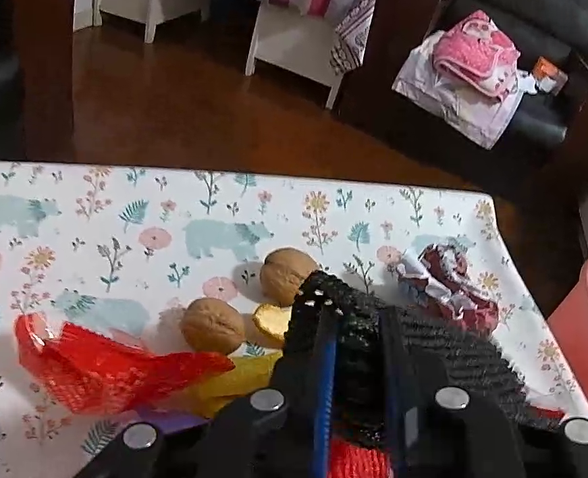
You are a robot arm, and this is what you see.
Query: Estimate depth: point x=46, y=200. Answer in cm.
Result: 28.3 cm
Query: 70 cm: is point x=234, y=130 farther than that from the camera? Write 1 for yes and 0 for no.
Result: 1
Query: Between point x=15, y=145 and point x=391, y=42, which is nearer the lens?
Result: point x=15, y=145
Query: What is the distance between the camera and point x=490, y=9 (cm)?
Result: 133.1 cm
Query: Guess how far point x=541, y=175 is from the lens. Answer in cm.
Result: 119.2 cm
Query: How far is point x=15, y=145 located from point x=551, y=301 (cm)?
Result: 146.2 cm
